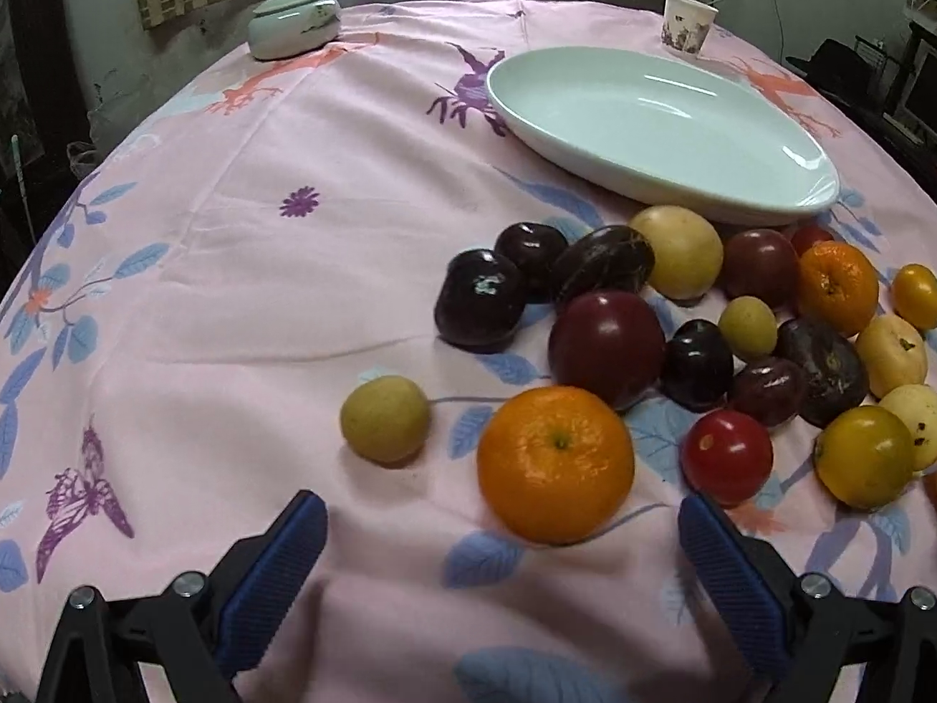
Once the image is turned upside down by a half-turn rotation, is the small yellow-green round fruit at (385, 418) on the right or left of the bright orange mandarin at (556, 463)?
Right

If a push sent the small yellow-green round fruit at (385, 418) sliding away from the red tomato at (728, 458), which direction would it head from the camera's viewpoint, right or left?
Left

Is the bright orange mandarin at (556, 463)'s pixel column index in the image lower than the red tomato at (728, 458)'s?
Yes

